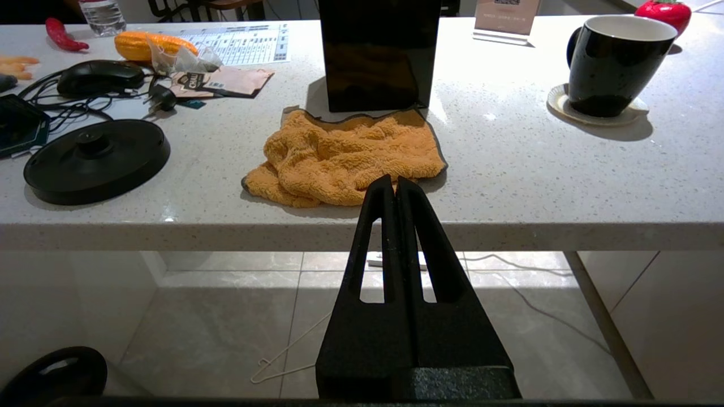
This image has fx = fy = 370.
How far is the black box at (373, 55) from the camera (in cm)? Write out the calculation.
Physical size ≈ 13.2 cm
Opposite edges: (324, 55), (434, 55)
Size in pixels = 434 − 324 = 110 px
Distance = focal length × physical size / size in pixels = 370 × 13.2 / 110 = 44.4 cm
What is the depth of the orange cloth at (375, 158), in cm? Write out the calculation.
Physical size ≈ 18.4 cm
Opposite edges: (267, 158), (442, 158)
Size in pixels = 442 − 267 = 175 px
Distance = focal length × physical size / size in pixels = 370 × 18.4 / 175 = 38.9 cm
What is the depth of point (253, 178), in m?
0.36
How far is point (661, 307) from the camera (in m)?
1.01
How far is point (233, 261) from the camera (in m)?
1.56
